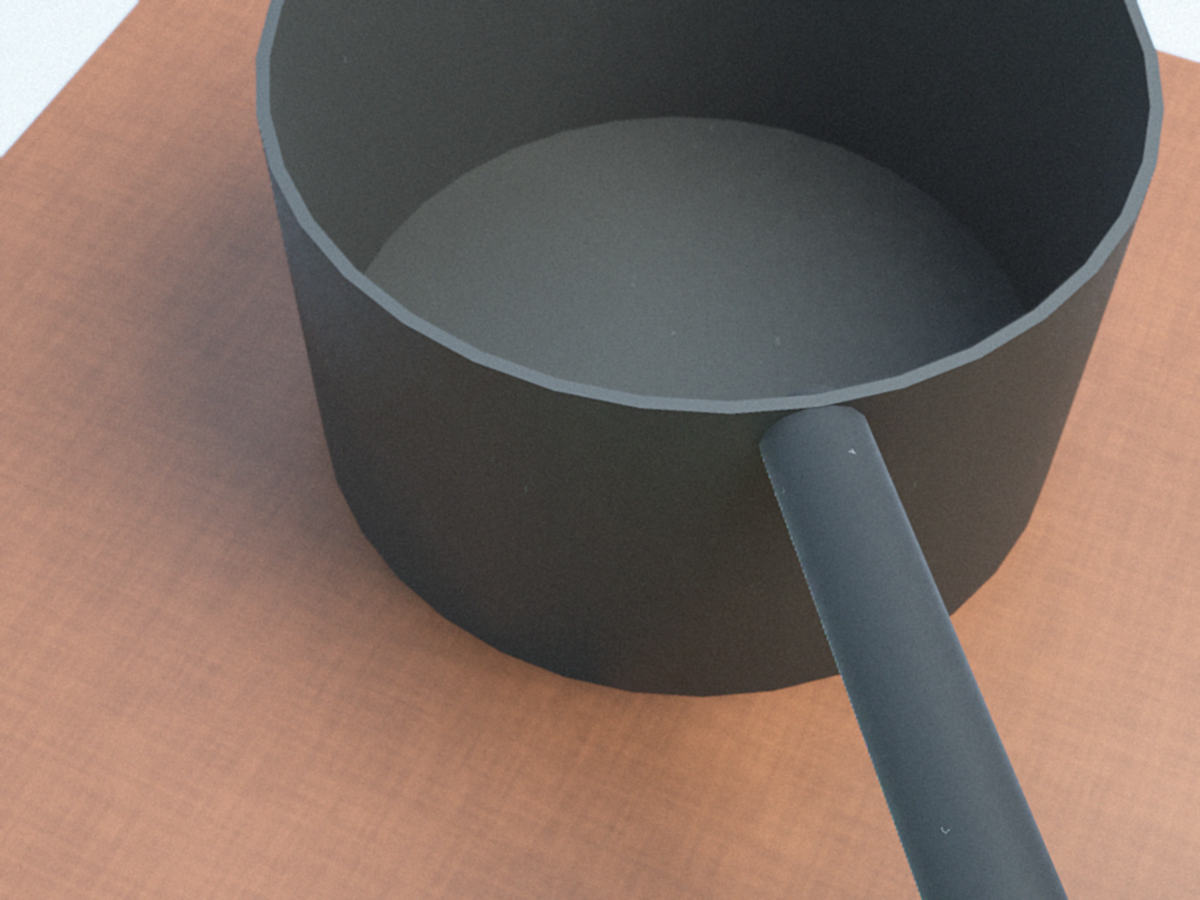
[INFO] closest to lens, the pot at column 718, row 279 or pixel column 930, row 558: pixel column 930, row 558
[INFO] lens-to-pixel column 652, row 225 distance (mm): 582
[INFO] viewer distance to pixel column 977, row 105 (mm): 552
[INFO] measured depth of pixel column 873, row 349 (mm): 556
